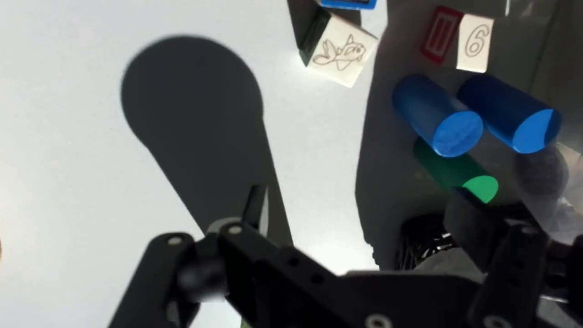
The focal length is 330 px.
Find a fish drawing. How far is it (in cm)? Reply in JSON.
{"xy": [344, 52], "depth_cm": 18.1}
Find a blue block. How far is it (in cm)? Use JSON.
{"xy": [435, 114], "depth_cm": 18.7}
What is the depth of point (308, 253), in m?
0.311
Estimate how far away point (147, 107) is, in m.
0.214
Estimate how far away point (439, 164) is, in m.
0.229
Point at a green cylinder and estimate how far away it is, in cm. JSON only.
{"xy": [451, 168], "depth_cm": 21.9}
